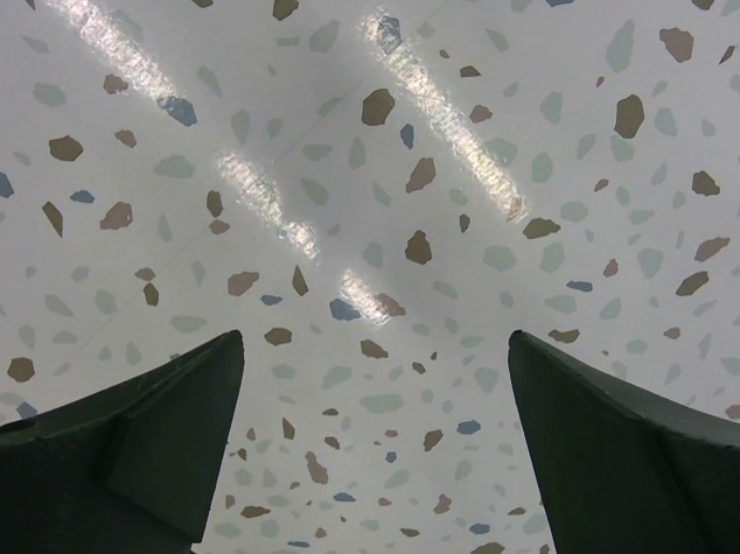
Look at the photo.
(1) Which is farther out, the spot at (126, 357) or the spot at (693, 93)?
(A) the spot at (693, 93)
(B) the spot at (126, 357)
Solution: B
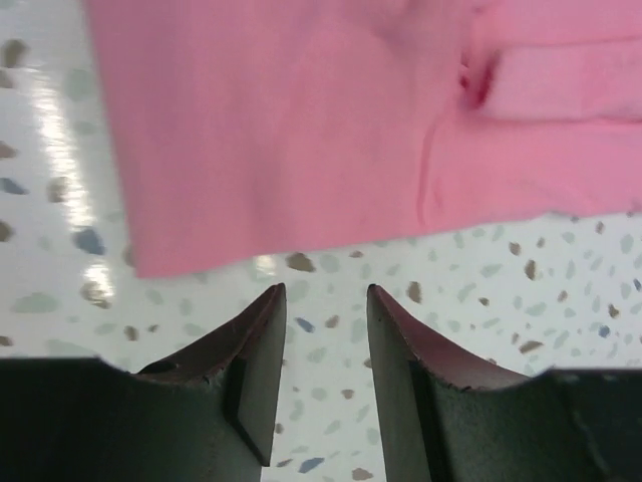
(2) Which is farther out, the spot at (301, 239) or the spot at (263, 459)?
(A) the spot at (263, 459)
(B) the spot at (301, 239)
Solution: B
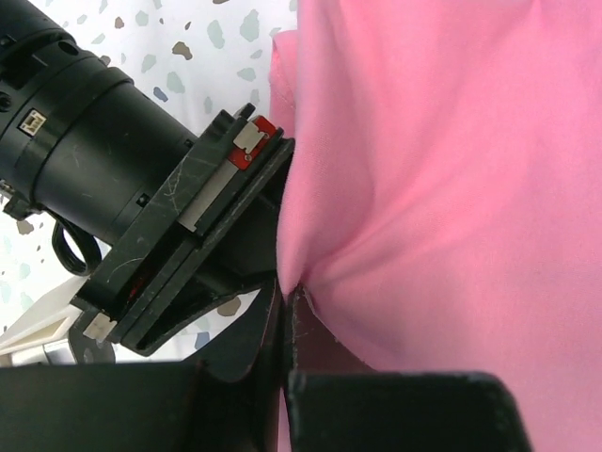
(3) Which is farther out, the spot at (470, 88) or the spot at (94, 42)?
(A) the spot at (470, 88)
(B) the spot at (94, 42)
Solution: B
